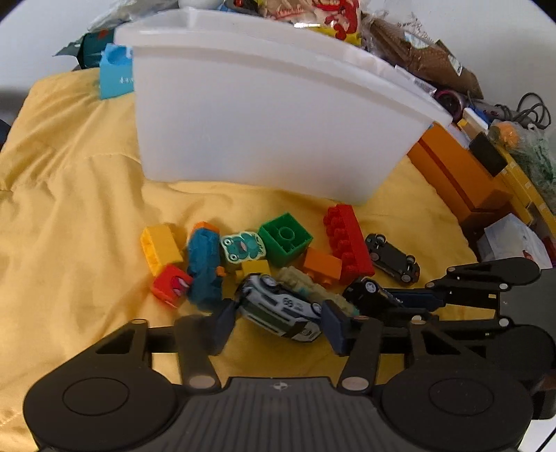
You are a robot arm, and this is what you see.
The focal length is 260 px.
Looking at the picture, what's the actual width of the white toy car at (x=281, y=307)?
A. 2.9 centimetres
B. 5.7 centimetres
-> A
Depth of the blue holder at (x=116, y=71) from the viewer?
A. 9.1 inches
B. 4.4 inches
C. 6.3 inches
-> A
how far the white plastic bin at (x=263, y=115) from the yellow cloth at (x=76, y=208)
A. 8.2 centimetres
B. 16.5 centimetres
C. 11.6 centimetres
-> B
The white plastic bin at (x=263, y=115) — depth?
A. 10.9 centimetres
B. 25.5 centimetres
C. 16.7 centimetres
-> C
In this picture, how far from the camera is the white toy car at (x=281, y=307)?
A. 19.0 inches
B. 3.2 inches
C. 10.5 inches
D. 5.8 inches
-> D
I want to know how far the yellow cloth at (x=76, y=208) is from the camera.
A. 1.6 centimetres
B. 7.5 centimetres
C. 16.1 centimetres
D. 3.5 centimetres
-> C
